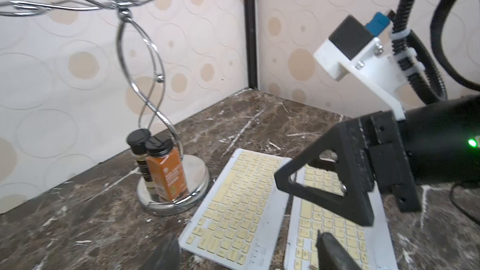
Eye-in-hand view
If an opening were sized for the keyboard located at x=230, y=231 but the orange spice jar needed to pass through, would it be too wide or too narrow? Answer: Too wide.
When resizing the outline of the keyboard located at x=230, y=231 to match the orange spice jar, would a scale factor above 1 be an error? Answer: Yes.
